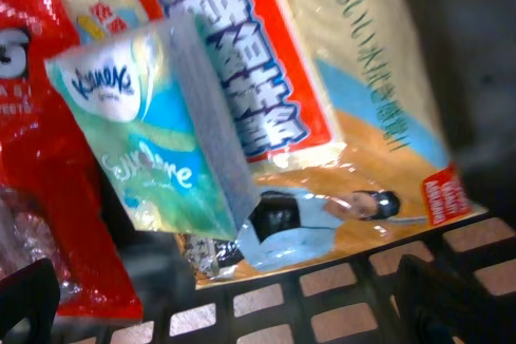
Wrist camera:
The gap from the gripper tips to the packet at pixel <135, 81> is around 6.2 cm.
